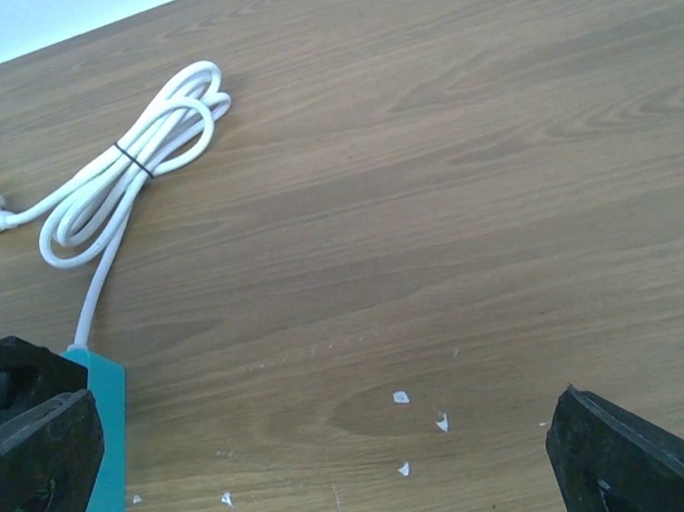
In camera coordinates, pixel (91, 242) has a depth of 342 millimeters.
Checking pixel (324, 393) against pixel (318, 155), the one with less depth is pixel (324, 393).
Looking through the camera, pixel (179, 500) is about 238 millimeters away.
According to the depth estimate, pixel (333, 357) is 256 millimeters from the camera.
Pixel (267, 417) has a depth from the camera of 248 millimeters.
